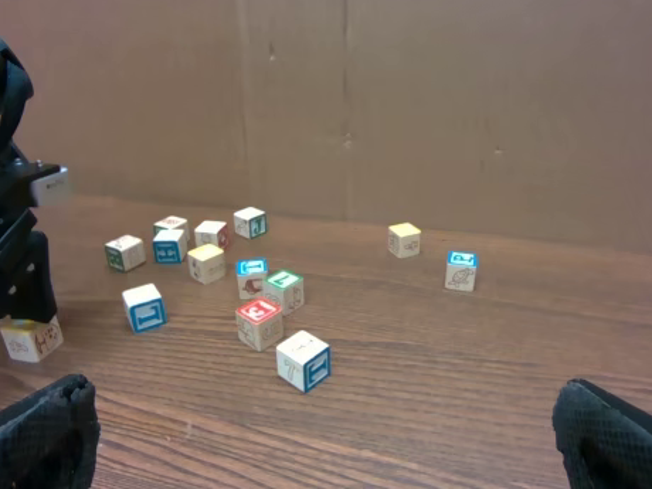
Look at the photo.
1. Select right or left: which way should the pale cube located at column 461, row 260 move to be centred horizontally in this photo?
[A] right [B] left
[B]
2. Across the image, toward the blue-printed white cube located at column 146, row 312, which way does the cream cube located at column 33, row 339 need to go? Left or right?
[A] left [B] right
[B]
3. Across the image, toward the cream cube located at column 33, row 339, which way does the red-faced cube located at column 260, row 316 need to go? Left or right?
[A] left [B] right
[A]
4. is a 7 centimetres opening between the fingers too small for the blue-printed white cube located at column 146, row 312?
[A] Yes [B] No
[B]
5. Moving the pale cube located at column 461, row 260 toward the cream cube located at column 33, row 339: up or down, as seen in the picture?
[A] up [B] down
[B]
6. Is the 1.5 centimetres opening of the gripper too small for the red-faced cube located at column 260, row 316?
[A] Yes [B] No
[A]
